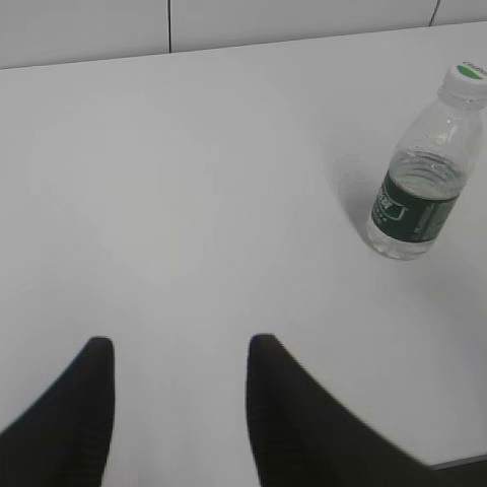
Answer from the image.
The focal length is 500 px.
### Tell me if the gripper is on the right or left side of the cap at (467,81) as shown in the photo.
Left.

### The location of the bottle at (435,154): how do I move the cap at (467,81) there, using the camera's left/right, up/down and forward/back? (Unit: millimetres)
16 millimeters to the left, 47 millimeters down, 9 millimeters forward.

